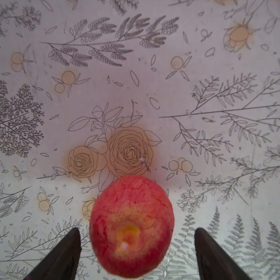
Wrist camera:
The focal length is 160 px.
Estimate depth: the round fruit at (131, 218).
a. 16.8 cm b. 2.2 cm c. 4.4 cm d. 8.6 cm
d.
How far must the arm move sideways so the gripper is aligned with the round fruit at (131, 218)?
Left 0.4 cm.
